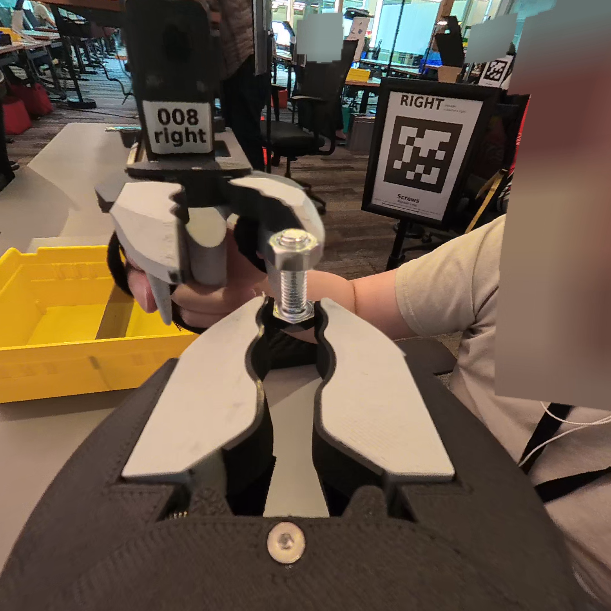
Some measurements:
<question>Which object, the silver bolt at pixel (290, 289) or pixel (410, 413), has more distance to the camera?</question>
<answer>silver bolt at pixel (290, 289)</answer>
<question>Let me know the depth of the yellow bin at pixel (42, 325). I need it in cm. No need to be exact. Digits only.</question>
<answer>47</answer>
<question>How far away from the viewer does the hex nut at pixel (294, 250) sit, in cm? No need to be exact. Digits only.</question>
<answer>10</answer>
<question>If I'm looking through this camera, how far away is pixel (19, 73), in cm? No need to be exact. Digits only.</question>
<answer>423</answer>
<question>How far from the camera would you say pixel (92, 409) is, in cm? No need to be exact. Digits only.</question>
<answer>37</answer>
<question>What depth does the camera see pixel (27, 169) at, in cm? No need to be exact. Digits only.</question>
<answer>104</answer>
<question>i need the depth for pixel (136, 494)
I need it in cm. No need to be exact. Digits only.</question>
<answer>6</answer>
